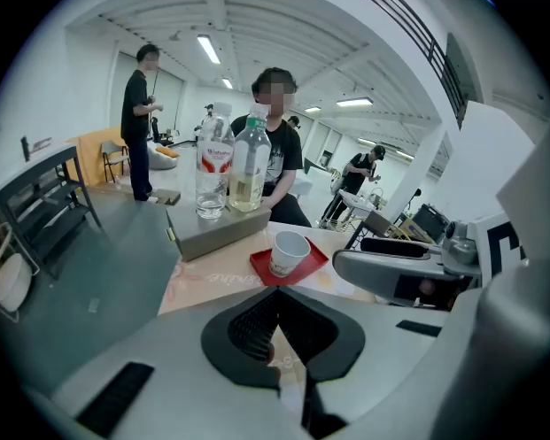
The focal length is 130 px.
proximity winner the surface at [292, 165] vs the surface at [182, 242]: the surface at [182, 242]
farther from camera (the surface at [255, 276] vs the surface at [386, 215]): the surface at [386, 215]
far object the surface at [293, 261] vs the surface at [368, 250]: the surface at [293, 261]
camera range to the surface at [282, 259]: 0.238 m
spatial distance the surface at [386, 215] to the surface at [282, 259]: 2.560 m
